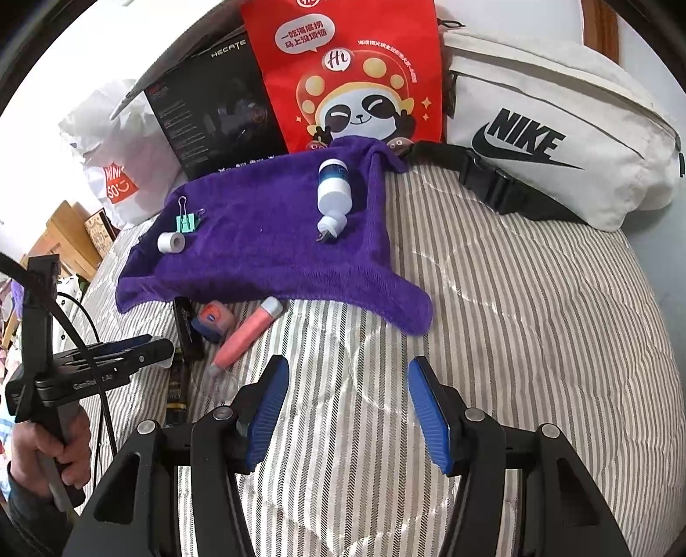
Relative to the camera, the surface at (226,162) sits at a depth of 39.8 centimeters.
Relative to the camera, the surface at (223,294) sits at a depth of 23.9 centimeters.
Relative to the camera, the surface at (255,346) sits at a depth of 21.5 centimeters.
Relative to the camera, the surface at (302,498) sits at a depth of 13.3 centimeters.
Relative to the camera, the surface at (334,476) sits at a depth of 14.1 centimeters.
